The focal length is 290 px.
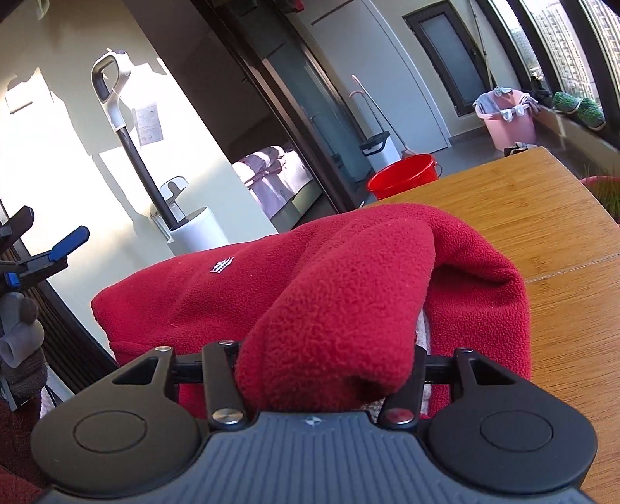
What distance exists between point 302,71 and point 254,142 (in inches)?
28.31

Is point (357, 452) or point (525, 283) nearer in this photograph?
point (357, 452)

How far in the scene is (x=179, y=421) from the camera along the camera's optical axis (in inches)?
2.02

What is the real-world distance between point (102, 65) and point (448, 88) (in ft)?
7.51

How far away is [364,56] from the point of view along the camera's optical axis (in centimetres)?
185.9

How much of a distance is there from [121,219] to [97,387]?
0.77m

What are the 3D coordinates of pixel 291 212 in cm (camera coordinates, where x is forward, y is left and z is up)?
(227.6, 16.6, 40.9)

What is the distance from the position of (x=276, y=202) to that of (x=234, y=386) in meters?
2.13

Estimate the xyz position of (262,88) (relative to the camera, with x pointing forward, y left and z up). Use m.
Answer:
(1.465, 0.296, 1.027)

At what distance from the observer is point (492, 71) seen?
5.018 ft

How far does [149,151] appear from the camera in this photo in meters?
0.74

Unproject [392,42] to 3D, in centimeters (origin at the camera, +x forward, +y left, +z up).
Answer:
(170.5, -61.7, 171.9)

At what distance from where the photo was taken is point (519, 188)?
259 mm

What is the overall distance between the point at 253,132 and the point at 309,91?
0.57m

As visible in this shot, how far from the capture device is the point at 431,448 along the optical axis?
45mm

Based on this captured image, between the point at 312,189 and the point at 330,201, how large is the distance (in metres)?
0.77

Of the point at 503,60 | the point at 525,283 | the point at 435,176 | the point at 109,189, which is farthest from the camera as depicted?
the point at 503,60

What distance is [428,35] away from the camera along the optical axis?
1.57 meters

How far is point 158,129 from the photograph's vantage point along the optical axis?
496 mm

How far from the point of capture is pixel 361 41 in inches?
69.88

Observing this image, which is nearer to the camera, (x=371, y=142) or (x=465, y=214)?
(x=465, y=214)

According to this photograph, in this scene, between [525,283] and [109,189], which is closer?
[525,283]

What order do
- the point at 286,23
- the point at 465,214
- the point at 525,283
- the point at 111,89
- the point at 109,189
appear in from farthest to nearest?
1. the point at 286,23
2. the point at 109,189
3. the point at 111,89
4. the point at 465,214
5. the point at 525,283
